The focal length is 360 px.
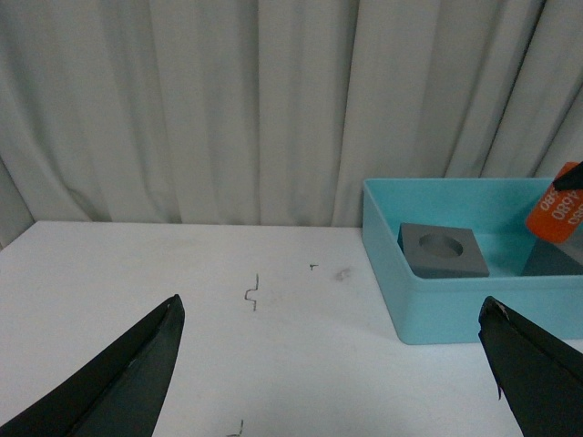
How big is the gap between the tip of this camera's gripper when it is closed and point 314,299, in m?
0.379

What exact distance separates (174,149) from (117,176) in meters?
0.109

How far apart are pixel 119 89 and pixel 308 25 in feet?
0.852

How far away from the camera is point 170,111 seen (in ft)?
1.630

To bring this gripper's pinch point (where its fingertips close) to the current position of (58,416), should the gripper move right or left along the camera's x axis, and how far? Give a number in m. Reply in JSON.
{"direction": "left", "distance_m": 0.048}

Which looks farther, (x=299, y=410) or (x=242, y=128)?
(x=242, y=128)

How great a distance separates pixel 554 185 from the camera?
0.366 metres

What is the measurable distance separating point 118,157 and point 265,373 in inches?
14.92

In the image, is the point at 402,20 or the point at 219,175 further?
the point at 219,175

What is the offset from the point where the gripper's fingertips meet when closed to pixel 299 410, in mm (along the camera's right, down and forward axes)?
(-1, 156, 243)

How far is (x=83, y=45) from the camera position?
0.446 meters

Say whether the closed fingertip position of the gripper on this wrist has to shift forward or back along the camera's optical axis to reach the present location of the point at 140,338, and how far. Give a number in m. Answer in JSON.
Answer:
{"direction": "back", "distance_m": 0.021}

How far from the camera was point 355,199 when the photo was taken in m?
0.582

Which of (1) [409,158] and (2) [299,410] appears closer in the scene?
(2) [299,410]

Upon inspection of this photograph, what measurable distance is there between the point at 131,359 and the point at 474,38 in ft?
1.757

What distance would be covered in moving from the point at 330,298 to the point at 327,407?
0.151 m

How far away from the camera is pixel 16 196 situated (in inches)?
23.11

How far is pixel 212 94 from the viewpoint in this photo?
0.487 m

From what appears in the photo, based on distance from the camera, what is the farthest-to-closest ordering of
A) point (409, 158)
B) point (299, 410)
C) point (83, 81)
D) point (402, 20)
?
point (409, 158) → point (83, 81) → point (402, 20) → point (299, 410)

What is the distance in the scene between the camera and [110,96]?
1.583 feet

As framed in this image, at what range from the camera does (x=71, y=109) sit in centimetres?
50.9

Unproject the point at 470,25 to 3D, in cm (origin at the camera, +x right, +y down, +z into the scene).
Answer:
(22.4, -24.7, 45.0)

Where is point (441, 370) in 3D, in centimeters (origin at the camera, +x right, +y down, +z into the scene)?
(15.9, 15.6, 38.1)

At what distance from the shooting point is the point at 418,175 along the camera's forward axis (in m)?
0.564

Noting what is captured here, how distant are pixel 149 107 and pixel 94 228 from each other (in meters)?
0.239

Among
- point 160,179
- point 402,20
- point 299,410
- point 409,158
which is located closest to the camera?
point 299,410

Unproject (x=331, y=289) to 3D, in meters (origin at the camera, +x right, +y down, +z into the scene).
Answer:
(0.054, 0.089, 0.489)
